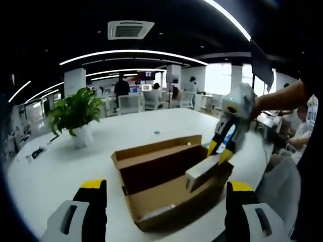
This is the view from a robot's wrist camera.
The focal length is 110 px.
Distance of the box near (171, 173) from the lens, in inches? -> Close to 13.7 in.
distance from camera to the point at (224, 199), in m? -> About 0.243 m.
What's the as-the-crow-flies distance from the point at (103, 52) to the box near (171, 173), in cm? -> Close to 430.4 cm.
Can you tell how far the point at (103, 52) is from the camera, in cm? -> Looks like 247.9 cm.
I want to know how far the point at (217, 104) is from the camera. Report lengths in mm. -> It's 4095 mm away.
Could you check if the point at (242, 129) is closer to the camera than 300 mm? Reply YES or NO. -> YES.
